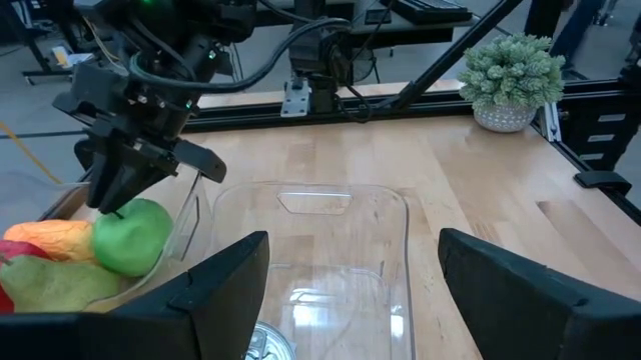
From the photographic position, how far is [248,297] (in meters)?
0.085

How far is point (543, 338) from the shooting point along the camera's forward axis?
2.45 inches

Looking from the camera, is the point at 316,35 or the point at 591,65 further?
the point at 591,65

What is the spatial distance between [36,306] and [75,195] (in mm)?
261

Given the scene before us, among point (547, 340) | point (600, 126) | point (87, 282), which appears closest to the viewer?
point (547, 340)

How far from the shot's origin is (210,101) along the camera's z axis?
69.9 centimetres

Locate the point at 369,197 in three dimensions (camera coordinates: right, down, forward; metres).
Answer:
(0.060, 0.018, 0.426)

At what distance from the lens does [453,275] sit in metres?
0.096

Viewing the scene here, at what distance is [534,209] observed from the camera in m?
0.386

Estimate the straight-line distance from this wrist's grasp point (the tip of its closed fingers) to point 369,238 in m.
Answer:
0.269

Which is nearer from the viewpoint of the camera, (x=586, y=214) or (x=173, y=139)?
(x=173, y=139)

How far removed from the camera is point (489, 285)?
7.9cm

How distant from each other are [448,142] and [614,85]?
36.2 cm

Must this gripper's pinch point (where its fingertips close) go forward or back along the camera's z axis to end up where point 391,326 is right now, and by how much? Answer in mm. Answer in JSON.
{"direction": "forward", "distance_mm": 178}

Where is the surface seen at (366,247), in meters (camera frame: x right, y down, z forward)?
(0.047, 0.071, 0.361)

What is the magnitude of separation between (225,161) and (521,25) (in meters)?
0.518

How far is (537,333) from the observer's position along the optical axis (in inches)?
2.52

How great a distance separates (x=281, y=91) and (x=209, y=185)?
12.48 inches

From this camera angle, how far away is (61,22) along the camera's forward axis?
132.01 inches

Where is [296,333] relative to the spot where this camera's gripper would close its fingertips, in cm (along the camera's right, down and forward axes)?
(-3.4, 11.5, 18.0)

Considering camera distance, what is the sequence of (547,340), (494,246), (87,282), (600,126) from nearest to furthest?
(547,340) < (494,246) < (87,282) < (600,126)

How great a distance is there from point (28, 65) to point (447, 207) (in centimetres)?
488.2

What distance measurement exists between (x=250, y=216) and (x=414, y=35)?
73.8 centimetres

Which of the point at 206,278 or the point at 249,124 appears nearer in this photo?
the point at 206,278

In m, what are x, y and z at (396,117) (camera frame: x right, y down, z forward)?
(0.132, -0.121, 0.590)

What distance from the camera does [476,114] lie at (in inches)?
20.98

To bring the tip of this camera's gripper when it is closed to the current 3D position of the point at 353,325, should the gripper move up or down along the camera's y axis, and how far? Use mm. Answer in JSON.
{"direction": "down", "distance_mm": 109}
